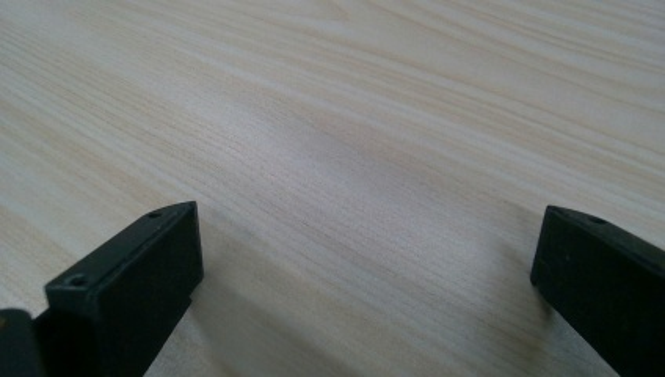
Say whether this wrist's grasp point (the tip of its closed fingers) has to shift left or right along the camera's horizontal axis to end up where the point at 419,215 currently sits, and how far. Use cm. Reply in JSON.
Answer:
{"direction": "right", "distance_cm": 2.6}

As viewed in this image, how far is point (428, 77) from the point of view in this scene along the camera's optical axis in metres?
0.162

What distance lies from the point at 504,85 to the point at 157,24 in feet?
0.597

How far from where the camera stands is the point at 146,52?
0.576 ft

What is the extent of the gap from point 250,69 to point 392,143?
8.0 centimetres

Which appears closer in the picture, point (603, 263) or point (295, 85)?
point (603, 263)

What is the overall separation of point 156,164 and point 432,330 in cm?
13.0

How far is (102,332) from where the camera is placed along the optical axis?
0.192ft

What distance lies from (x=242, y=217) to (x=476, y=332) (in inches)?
3.76

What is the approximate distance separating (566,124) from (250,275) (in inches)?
5.86

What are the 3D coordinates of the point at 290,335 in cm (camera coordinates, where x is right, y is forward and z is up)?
(-1.4, 11.8, -5.1)

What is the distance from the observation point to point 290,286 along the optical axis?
125 millimetres

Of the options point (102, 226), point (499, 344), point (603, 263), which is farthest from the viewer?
point (102, 226)

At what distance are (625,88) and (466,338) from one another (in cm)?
13.8

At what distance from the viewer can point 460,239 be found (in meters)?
0.130

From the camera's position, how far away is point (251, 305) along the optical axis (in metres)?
0.122

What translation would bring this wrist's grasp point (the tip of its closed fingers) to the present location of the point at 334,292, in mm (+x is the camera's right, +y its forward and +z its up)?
(-8, 11, -29)

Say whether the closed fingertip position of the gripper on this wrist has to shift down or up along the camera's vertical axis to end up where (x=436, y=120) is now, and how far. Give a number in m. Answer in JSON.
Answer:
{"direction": "up", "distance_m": 0.039}

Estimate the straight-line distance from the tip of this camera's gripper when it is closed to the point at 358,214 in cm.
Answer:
2.3

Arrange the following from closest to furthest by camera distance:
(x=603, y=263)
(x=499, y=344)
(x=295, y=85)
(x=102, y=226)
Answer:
1. (x=603, y=263)
2. (x=499, y=344)
3. (x=102, y=226)
4. (x=295, y=85)

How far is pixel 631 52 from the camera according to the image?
0.539 feet

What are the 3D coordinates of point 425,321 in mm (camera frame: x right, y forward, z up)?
(33, 118, -46)

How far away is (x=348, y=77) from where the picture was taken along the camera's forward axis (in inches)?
6.44

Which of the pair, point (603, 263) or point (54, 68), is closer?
point (603, 263)

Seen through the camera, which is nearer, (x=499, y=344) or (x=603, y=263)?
(x=603, y=263)

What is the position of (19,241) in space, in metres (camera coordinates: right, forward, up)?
(-0.125, 0.136, -0.021)

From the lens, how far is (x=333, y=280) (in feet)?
0.411
